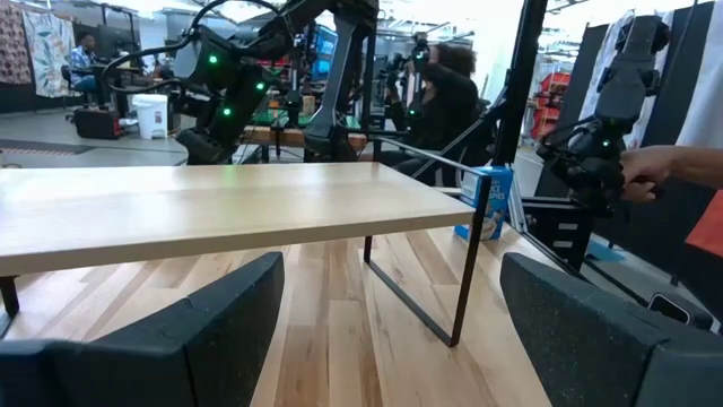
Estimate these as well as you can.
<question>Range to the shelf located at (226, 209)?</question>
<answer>0.278 m.</answer>
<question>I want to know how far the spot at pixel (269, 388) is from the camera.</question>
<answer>0.309 m.</answer>
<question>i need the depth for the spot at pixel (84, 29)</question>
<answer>3.408 m.</answer>
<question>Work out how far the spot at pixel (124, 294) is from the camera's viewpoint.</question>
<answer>0.411 m.</answer>
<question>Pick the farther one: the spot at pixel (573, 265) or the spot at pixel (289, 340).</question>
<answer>The spot at pixel (573, 265).</answer>
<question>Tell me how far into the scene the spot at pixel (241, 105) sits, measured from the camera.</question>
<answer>0.532 m.</answer>
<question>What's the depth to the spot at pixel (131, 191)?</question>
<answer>0.296 m.</answer>
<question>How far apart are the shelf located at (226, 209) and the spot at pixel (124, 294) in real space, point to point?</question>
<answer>0.234 m.</answer>
